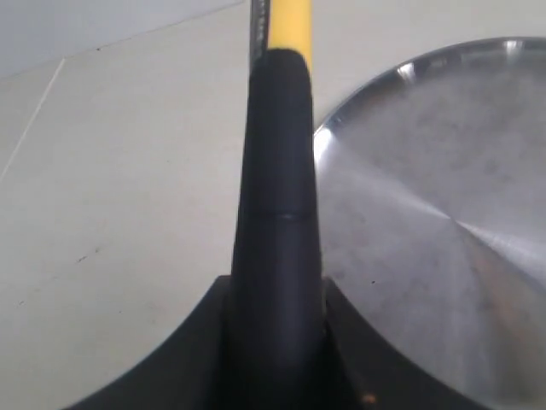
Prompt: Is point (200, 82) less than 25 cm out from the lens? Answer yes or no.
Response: No

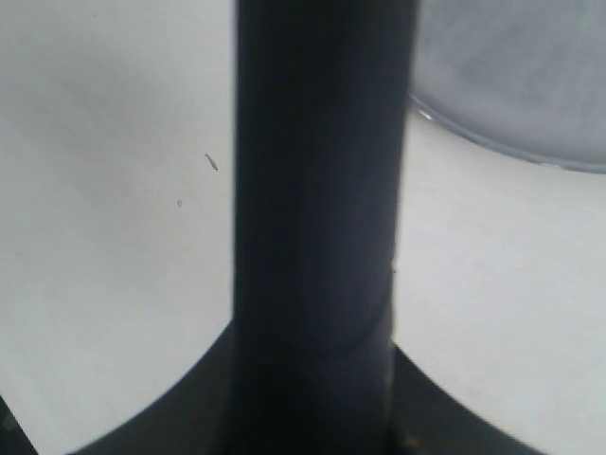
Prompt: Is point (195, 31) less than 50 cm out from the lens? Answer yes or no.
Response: Yes

